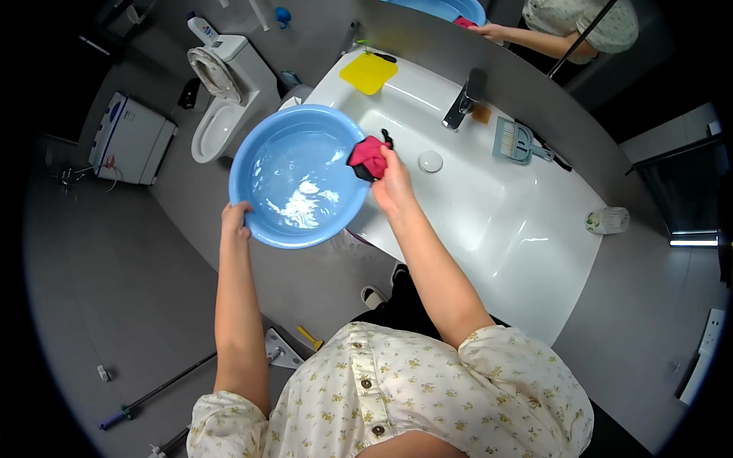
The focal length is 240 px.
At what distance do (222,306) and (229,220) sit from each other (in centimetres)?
17.2

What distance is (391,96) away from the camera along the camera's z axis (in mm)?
595

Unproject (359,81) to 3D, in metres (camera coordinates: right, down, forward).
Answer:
(-0.055, -0.425, 0.567)

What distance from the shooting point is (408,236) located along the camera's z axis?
37.2cm

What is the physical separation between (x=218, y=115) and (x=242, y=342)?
4.699 ft

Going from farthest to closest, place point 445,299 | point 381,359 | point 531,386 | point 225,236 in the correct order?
point 225,236 → point 445,299 → point 381,359 → point 531,386

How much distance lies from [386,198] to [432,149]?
1.251ft

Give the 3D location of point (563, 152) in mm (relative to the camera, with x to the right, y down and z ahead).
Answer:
(539, -229, 498)

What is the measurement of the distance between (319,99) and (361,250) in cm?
94.9

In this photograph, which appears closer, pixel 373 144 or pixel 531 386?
pixel 531 386

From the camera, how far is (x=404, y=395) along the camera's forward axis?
0.660 ft

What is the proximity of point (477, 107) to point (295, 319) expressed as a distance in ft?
5.084

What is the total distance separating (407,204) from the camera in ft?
1.229

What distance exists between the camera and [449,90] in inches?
22.30

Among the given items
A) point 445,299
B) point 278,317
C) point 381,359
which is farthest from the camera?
point 278,317

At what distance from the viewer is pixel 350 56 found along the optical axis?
1.852ft

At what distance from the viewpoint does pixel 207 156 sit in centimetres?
107.9

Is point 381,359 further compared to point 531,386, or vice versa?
point 381,359

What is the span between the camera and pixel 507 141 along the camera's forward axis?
529mm

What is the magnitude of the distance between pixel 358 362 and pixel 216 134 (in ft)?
4.874

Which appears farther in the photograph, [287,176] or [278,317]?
[278,317]

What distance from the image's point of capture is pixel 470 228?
656 millimetres

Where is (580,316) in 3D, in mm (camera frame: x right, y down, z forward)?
(627, 266, 489)
